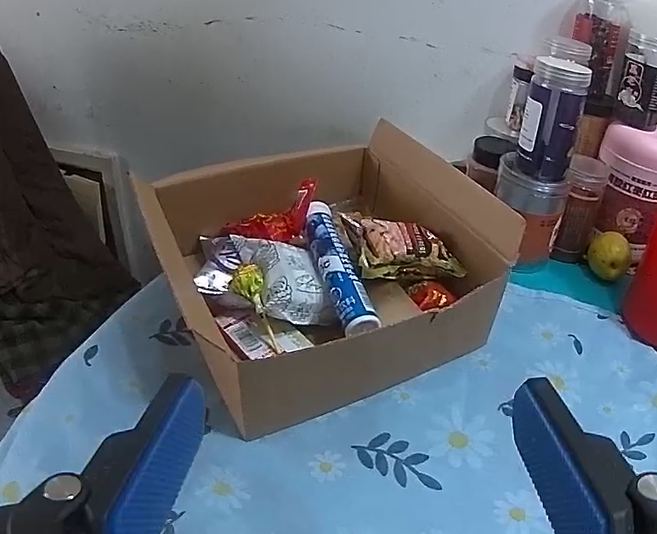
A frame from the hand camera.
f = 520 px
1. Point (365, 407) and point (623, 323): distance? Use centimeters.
Approx. 29.2cm
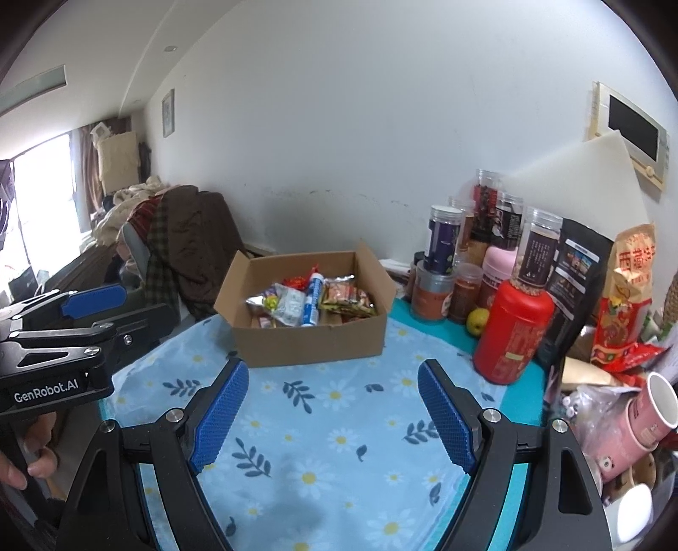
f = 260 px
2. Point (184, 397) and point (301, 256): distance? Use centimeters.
Approx. 36.8cm
